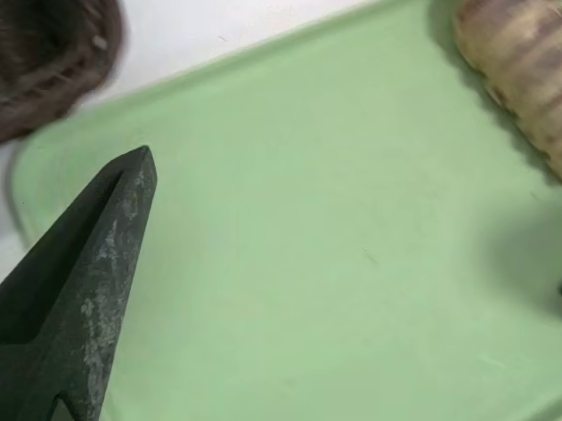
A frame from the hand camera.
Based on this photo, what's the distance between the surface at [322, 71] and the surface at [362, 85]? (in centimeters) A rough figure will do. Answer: 3 cm.
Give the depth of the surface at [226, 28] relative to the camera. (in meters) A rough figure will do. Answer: 0.36 m.
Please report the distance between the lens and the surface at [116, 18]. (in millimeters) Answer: 244 mm.
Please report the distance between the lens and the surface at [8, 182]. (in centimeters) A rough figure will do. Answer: 33 cm.
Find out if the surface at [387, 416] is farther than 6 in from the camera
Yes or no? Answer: Yes.
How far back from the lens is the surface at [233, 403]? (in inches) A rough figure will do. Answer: 12 in.
